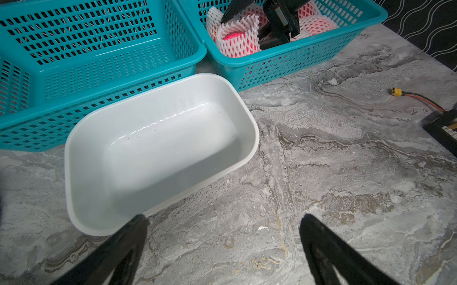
The white tub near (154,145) sits 28 centimetres from the camera.
Measured against the claw, the white tub lies left.
